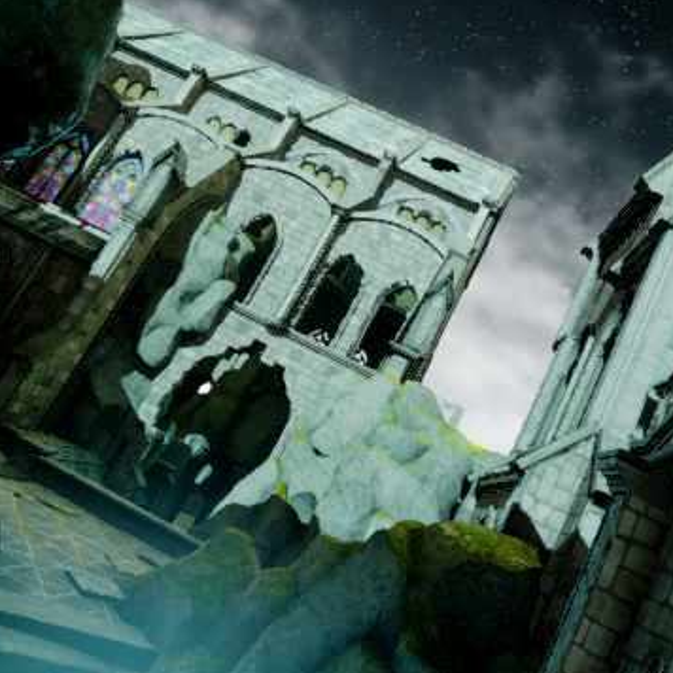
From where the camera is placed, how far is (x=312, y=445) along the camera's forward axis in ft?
67.0

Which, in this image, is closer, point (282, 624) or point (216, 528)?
point (282, 624)

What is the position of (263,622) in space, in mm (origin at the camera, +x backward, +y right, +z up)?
(-10325, -1219, -4920)

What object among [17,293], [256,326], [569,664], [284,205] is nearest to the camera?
[569,664]

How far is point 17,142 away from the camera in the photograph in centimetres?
650

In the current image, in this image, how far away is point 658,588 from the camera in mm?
6338

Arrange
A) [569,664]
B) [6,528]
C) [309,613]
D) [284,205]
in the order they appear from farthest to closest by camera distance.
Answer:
[284,205], [6,528], [309,613], [569,664]

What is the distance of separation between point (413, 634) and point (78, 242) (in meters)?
21.9

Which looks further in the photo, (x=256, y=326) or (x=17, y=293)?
(x=256, y=326)

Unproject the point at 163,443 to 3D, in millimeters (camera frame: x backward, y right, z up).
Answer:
(-28090, -7808, -4927)

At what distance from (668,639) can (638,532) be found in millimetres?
1292

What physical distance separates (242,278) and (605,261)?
2968cm

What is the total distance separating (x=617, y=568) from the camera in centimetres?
665

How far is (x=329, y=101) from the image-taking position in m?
39.0

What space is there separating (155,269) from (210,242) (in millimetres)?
2606

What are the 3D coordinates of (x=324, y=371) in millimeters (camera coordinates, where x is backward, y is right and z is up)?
(-26747, -468, -1585)

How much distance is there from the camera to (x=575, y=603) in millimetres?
6891

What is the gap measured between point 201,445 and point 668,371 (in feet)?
105

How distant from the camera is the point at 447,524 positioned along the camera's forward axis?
10.4 meters

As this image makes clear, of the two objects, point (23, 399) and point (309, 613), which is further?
point (23, 399)

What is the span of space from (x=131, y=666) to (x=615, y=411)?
401 inches

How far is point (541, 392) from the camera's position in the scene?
63.0 ft

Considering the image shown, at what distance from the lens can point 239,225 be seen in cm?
2920
